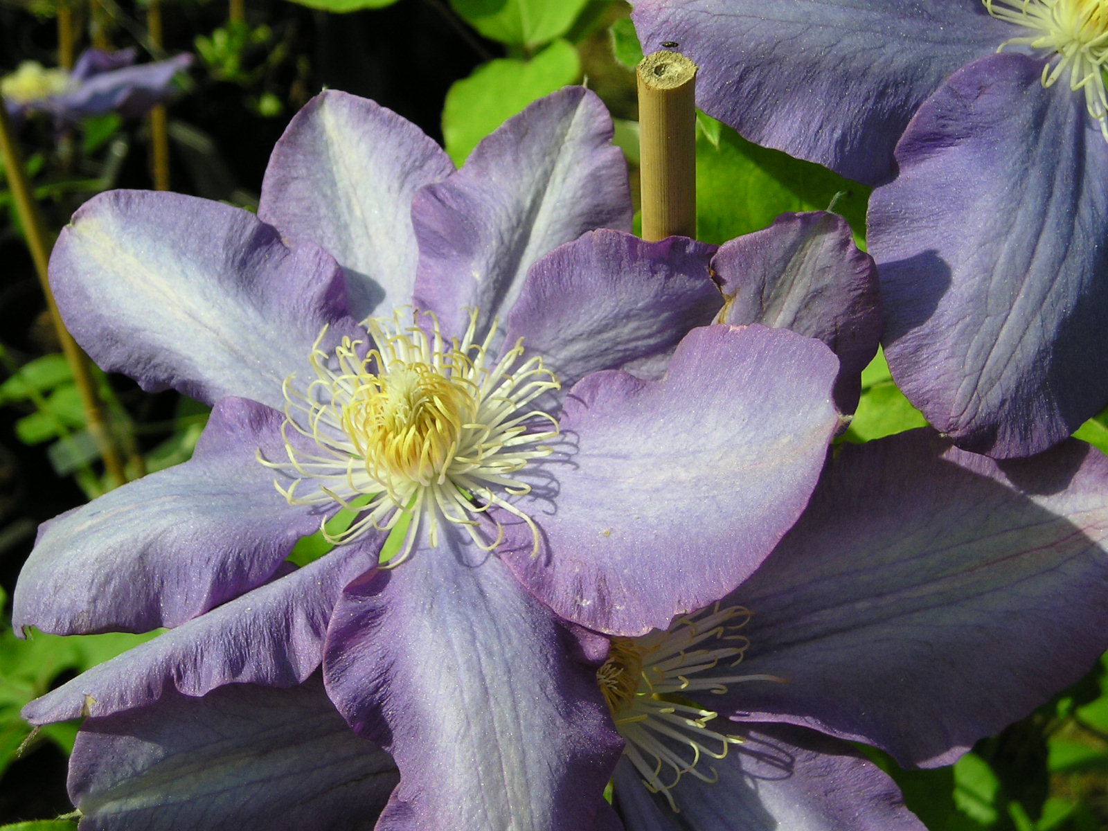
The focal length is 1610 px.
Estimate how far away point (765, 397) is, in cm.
23.3
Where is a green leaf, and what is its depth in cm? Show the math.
Position in the image: (762, 185)
Edges: (696, 174), (864, 203)
Size in the image = √((864 - 696)² + (203 - 174)²) = 170 px
True size ≈ 3.0 cm
Distance = focal length × true size / size in the image = 1610 × 3.0 / 170 = 28.4 cm
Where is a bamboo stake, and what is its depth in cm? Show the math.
Position in the image: (667, 144)
Edges: (665, 51), (667, 235)
Size in the image = √((667 - 665)² + (235 - 51)²) = 184 px
True size ≈ 2.8 cm
Distance = focal length × true size / size in the image = 1610 × 2.8 / 184 = 24.5 cm
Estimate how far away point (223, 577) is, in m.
0.247
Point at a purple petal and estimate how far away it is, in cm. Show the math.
Position in the image: (221, 644)
Edges: (36, 724), (374, 564)
Size in the image = √((374 - 36)² + (724 - 564)²) = 374 px
True size ≈ 5.6 cm
Distance = focal length × true size / size in the image = 1610 × 5.6 / 374 = 24.1 cm
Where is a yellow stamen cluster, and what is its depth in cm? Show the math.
Position in the image: (415, 428)
Edges: (260, 457), (550, 417)
Size in the image = √((550 - 260)² + (457 - 417)²) = 293 px
True size ≈ 4.9 cm
Distance = focal length × true size / size in the image = 1610 × 4.9 / 293 = 26.9 cm
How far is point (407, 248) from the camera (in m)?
0.281
